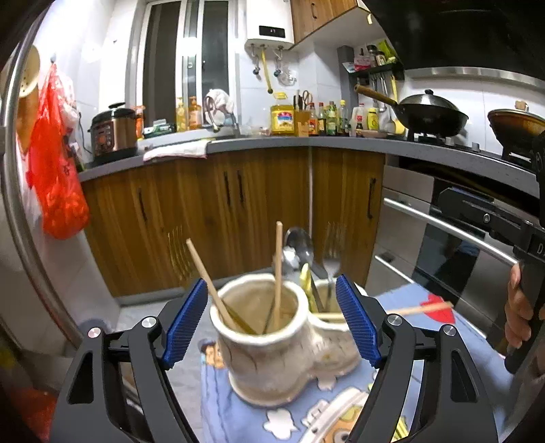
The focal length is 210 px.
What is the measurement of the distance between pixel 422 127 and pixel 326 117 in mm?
691

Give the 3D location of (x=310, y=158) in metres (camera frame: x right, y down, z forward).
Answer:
(0.193, -0.343, 1.026)

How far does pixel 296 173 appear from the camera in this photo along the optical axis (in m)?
1.04

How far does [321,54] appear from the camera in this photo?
1099 mm

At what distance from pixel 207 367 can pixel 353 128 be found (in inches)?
54.74

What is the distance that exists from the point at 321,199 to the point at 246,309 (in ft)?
2.91

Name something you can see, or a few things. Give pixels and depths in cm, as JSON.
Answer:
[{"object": "blue cartoon cloth", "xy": [218, 402], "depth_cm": 18.6}, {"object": "chopstick", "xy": [278, 273], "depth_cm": 19.1}, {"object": "cream holder", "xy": [273, 354], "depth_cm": 14.5}]

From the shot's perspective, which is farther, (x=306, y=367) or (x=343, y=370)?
(x=343, y=370)

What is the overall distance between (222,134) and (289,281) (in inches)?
49.95

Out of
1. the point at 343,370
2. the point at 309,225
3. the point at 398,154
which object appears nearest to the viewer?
the point at 343,370

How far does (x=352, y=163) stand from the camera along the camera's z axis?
0.75 meters

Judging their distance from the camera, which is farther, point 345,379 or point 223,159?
point 223,159

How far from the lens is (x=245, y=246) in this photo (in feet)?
3.56

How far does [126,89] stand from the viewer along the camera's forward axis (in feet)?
2.94

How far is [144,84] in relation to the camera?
108.9cm

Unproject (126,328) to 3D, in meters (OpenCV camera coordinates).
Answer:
(-0.778, 0.545, 0.811)

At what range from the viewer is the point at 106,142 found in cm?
69.3

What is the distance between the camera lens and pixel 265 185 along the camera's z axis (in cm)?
100.4
